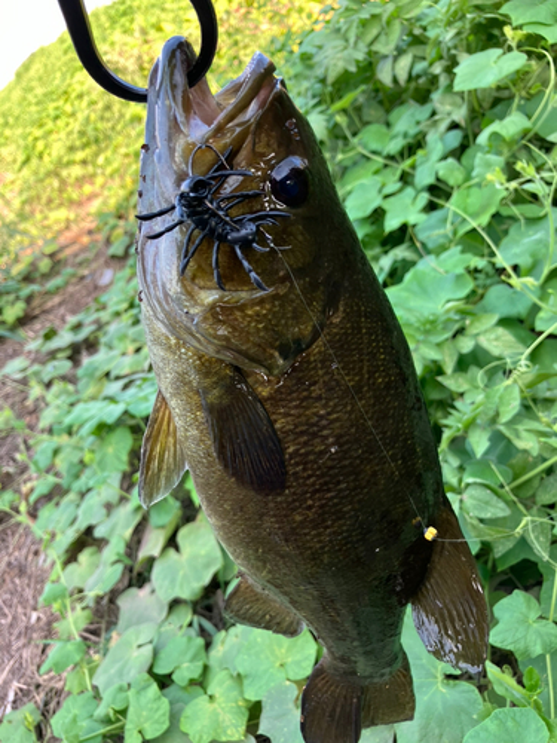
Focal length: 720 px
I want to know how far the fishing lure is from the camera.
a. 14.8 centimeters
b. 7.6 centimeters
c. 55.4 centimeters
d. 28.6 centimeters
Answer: d.
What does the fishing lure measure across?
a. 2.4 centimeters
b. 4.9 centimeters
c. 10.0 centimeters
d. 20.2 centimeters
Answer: b.
